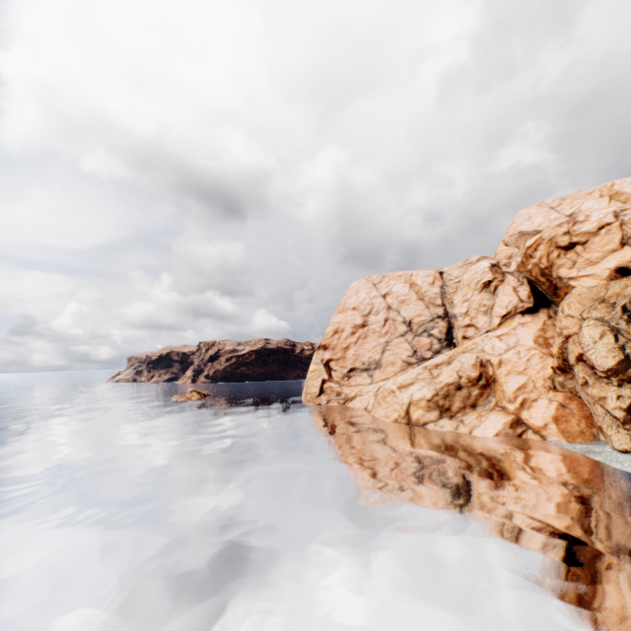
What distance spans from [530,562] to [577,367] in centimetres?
2344

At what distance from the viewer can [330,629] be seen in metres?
9.99

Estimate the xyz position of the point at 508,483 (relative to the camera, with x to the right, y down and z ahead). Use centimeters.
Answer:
(1251, 1091, 2048)

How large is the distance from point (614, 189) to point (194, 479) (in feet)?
260

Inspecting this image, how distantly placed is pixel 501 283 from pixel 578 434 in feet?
78.7

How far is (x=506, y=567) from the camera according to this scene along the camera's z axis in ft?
41.4

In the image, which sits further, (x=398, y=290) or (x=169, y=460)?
(x=398, y=290)

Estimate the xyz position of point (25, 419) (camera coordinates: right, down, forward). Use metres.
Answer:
(-46.13, 16.53, 50.12)

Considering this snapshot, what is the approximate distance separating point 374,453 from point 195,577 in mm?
18063

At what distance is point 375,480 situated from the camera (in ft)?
71.0

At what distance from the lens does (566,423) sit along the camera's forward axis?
3014 cm

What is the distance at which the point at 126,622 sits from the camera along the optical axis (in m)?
10.5

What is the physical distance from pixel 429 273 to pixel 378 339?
688 inches

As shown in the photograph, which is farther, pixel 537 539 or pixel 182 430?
pixel 182 430

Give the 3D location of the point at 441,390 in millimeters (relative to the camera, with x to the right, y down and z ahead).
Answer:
(14954, 8972, 37531)

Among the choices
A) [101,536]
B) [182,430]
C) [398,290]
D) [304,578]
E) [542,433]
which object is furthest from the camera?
[398,290]

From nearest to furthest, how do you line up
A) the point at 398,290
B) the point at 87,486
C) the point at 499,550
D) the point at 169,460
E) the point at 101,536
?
the point at 499,550, the point at 101,536, the point at 87,486, the point at 169,460, the point at 398,290

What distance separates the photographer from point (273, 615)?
1059cm

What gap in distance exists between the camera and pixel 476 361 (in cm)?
3822

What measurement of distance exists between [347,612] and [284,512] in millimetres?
7624

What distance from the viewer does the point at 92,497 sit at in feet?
66.8

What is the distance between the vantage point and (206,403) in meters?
61.4
